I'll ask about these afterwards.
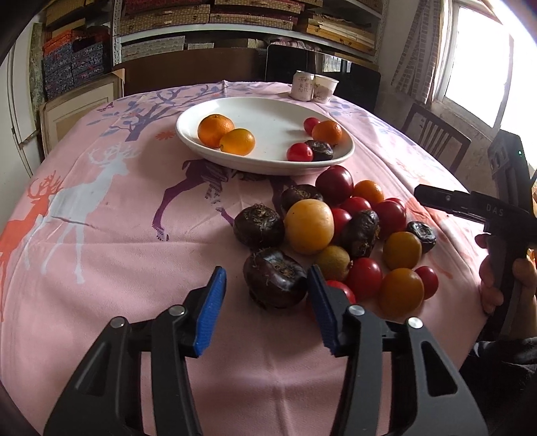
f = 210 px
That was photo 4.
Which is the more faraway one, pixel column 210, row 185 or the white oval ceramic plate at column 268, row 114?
white oval ceramic plate at column 268, row 114
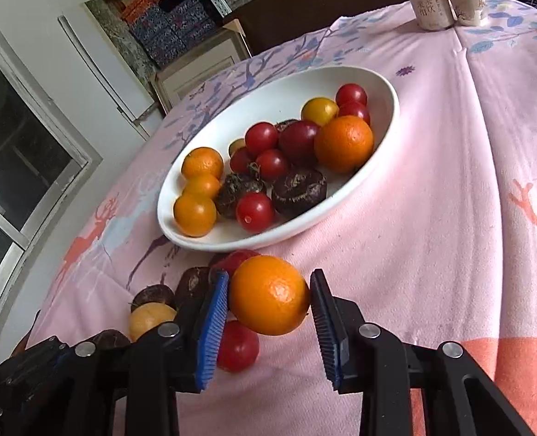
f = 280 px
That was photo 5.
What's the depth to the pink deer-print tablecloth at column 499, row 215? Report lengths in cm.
12.7
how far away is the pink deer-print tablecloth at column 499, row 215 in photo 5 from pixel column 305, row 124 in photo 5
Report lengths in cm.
15.9
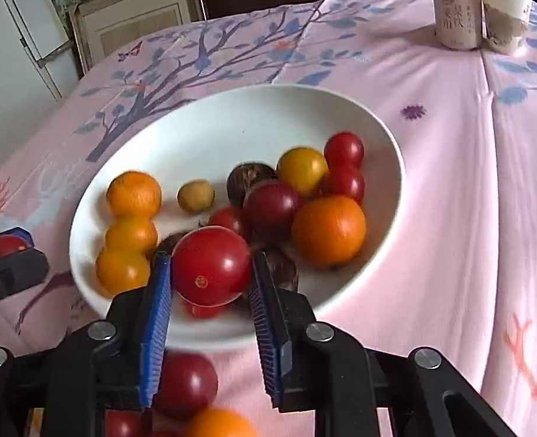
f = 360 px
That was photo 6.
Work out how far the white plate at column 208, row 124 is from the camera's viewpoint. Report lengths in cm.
34.2
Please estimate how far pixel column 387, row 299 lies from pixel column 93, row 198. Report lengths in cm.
24.8
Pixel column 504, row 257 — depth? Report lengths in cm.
19.7
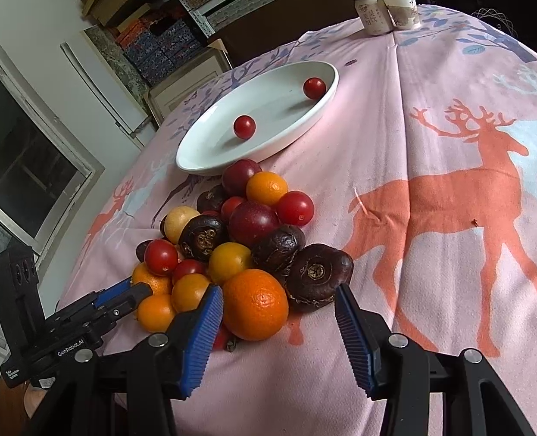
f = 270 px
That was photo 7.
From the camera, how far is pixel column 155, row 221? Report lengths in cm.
35.9
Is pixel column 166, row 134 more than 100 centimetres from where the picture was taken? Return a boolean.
false
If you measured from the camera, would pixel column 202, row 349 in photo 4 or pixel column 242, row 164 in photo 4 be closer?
pixel column 202, row 349 in photo 4
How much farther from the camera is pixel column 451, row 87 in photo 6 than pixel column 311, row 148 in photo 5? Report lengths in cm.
10.9
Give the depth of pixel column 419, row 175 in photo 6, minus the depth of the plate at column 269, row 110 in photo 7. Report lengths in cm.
-11.6
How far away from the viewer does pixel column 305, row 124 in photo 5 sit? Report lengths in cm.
21.9
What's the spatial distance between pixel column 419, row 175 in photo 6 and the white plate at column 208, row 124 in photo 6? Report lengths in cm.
20.2
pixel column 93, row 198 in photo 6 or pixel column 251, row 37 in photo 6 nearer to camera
pixel column 93, row 198 in photo 6
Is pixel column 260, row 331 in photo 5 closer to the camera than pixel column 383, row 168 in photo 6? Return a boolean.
true
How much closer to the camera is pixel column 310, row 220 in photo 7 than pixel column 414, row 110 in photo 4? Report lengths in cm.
50.3
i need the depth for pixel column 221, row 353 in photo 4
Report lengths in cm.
10.3
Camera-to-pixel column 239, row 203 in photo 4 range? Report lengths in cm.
19.7
